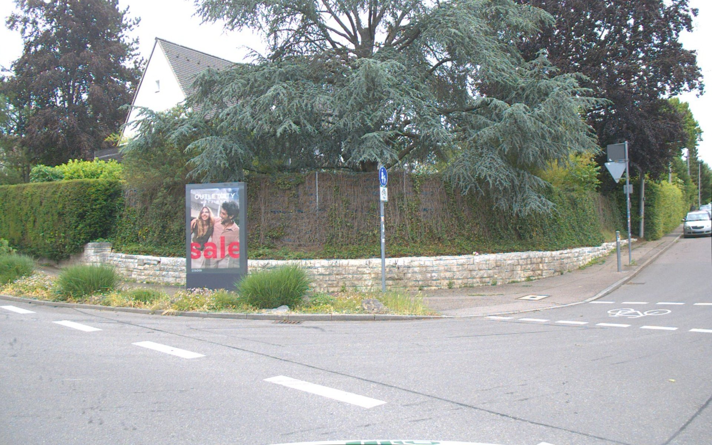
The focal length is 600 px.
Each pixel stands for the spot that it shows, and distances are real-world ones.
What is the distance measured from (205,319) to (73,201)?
34.7 feet

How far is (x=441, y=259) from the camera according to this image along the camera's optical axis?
16305 mm

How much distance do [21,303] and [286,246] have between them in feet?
21.8

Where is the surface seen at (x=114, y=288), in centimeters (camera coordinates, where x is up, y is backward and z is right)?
(-143, -1286, -532)

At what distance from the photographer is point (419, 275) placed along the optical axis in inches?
635

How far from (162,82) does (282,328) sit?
86.6 ft

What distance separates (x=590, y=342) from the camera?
8158 millimetres

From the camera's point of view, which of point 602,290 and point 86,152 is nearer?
point 602,290

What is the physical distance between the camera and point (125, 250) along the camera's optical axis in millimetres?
17958

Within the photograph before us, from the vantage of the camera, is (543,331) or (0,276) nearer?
(543,331)

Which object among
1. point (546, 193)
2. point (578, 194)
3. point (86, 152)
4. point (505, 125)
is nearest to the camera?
point (505, 125)

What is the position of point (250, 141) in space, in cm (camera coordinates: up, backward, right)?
(204, -1647, -305)

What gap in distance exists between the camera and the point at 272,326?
997cm

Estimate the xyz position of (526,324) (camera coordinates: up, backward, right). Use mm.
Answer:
(-1678, -9962, 2736)

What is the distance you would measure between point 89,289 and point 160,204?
574cm

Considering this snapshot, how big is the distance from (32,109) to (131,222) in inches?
1372

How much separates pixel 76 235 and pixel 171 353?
42.6 feet

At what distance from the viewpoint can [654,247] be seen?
2871 cm

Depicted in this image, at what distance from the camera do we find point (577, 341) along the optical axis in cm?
819

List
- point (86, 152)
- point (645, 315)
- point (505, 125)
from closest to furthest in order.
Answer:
point (645, 315) → point (505, 125) → point (86, 152)

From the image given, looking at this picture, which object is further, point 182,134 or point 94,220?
point 94,220

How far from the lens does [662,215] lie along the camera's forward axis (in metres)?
36.7

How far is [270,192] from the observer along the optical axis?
1732 cm
